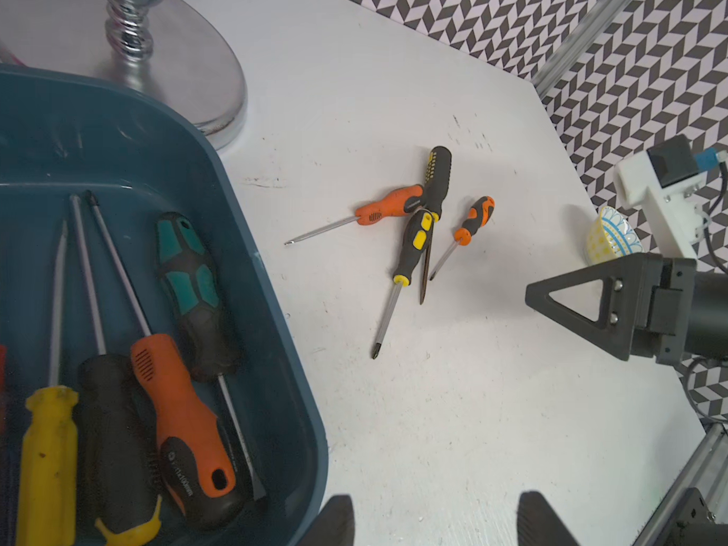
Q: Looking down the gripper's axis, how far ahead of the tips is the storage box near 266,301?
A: about 10.5 centimetres
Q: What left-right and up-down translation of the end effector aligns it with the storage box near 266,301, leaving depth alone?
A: left: 8.0 centimetres and up: 0.2 centimetres
